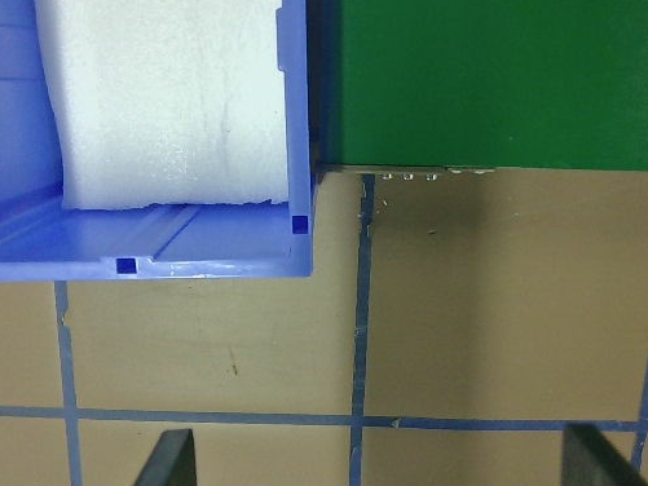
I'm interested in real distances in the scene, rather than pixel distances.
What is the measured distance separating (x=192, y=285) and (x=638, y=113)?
0.34 meters

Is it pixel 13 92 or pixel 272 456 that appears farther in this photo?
pixel 272 456

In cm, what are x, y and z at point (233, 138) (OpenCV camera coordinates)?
(-6.2, -7.1, 40.9)

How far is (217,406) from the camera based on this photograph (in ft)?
1.66

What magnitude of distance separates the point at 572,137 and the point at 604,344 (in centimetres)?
20.4

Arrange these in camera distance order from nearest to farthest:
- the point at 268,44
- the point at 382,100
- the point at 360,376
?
the point at 382,100 → the point at 268,44 → the point at 360,376

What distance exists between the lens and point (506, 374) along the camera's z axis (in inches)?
19.51

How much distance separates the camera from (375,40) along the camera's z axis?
13.95 inches

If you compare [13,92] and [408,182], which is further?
[408,182]

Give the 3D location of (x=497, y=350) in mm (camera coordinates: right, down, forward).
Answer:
(141, 88, 490)

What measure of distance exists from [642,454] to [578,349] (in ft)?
0.39

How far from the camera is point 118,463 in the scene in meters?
0.52

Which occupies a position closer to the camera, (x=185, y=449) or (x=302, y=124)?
(x=185, y=449)

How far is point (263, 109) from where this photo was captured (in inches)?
15.90

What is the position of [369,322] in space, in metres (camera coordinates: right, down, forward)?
(0.036, 0.064, 0.484)

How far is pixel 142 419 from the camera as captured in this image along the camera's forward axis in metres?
0.51

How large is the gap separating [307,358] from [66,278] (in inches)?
8.75

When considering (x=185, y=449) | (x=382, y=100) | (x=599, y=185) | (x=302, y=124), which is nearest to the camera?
(x=185, y=449)

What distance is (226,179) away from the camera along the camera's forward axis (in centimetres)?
41.7

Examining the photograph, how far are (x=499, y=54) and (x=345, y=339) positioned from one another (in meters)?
0.25

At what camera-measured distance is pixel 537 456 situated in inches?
20.32

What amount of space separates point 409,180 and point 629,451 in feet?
1.00

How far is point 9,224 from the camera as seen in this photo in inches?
14.42
